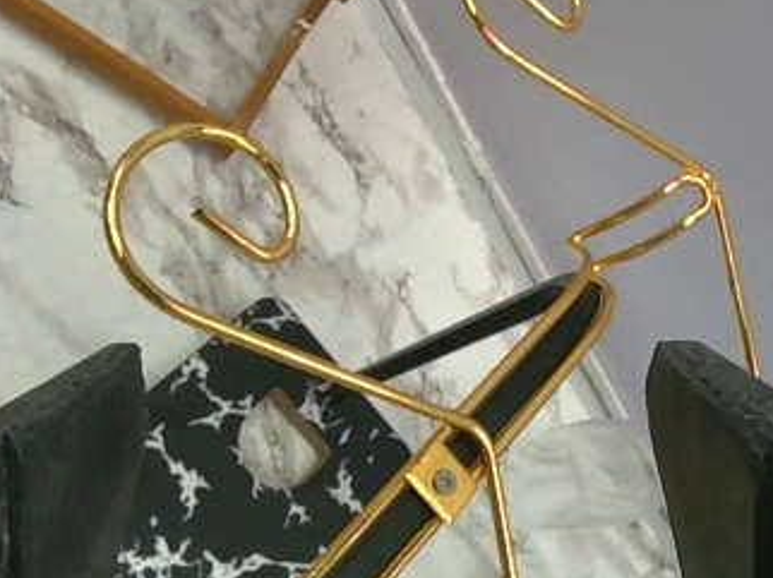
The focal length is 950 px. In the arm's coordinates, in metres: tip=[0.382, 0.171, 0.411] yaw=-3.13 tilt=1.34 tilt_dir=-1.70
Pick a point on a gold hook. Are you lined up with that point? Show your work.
Gold hook: at (690, 176)
Where the gripper would land if it went straight down: (2, 568)
Offset right in the picture ≈ 0.179 m
Offset up in the picture ≈ 0.124 m
Picture right, in the arm's axes = (cos(yaw), sin(yaw)) = (cos(-3.13), sin(-3.13)) = (-1.000, -0.012)
Picture up, in the arm's axes = (-sin(yaw), cos(yaw)) = (0.012, -1.000)
Move = offset right × picture right + offset up × picture up = 0.179 × (-1.000, -0.012) + 0.124 × (0.012, -1.000) = (-0.178, -0.126) m
New position = tip + move = (0.382, 0.171) + (-0.178, -0.126) = (0.204, 0.045) m
Length of the move = √((-0.178)² + (-0.126)²) = 0.218 m
Lined up (within 0.02 m)? 0.218 ≥ 0.02, so no
